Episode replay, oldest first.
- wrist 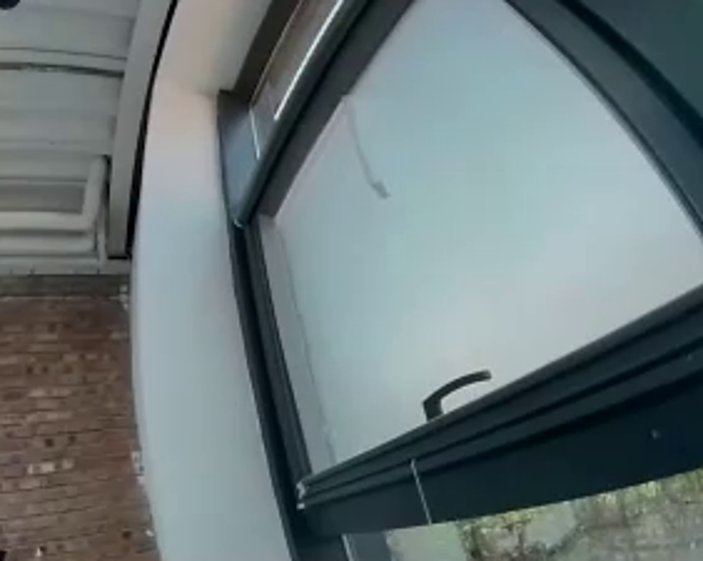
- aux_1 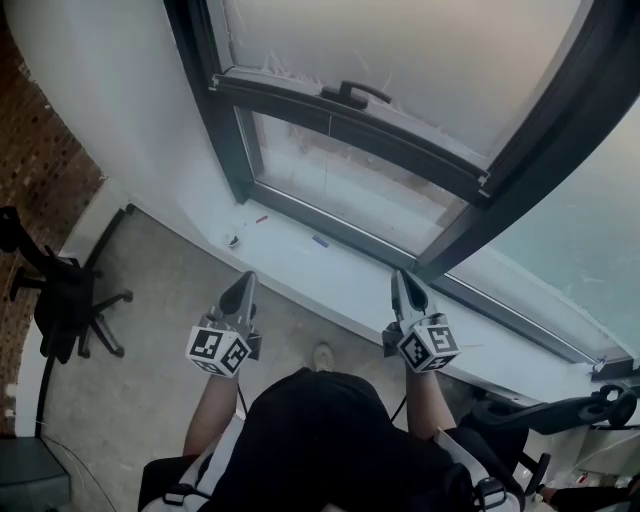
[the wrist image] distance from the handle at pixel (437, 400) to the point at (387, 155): 43.4 cm
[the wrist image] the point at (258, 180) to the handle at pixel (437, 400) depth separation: 47.1 cm
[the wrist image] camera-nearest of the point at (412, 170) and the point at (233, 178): the point at (412, 170)
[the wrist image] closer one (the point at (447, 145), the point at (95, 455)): the point at (447, 145)
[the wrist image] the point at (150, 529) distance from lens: 132.7 cm
